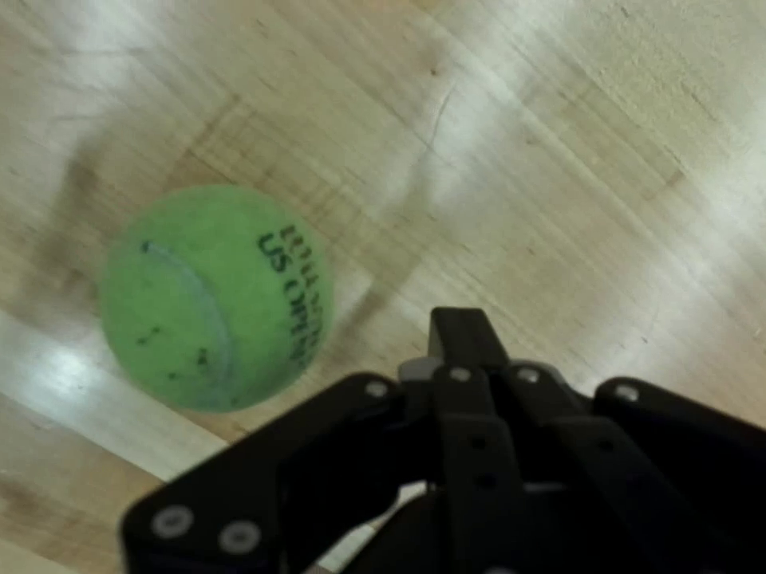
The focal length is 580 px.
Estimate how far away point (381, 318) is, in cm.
21.8
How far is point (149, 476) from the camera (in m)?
0.22
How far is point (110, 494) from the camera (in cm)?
22.4
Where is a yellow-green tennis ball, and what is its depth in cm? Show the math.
Position in the image: (218, 299)
Opposite edges: (112, 351), (317, 245)
Apparent size = sqrt((317 - 112)^2 + (351 - 245)^2) = 231 px
Physical size ≈ 6.0 cm
Distance from the camera = focal length * physical size / apparent size = 580 * 6.0 / 231 = 15.1 cm
